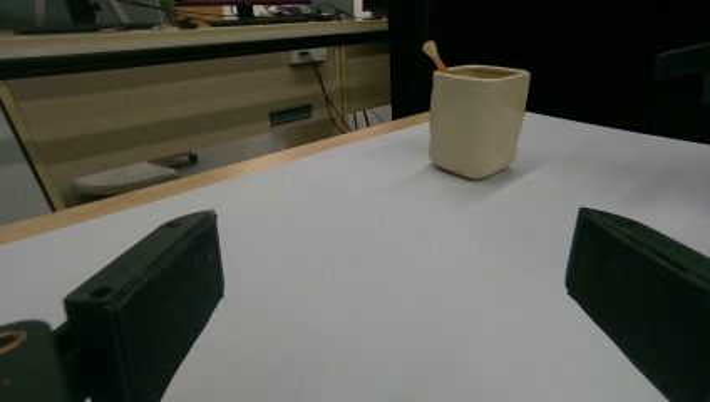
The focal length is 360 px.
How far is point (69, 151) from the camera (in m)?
1.162
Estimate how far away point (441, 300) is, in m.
0.237
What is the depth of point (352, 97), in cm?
170.7
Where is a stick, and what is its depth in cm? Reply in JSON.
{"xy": [434, 54], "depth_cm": 37.2}
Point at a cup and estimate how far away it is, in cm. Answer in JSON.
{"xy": [478, 121], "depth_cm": 36.1}
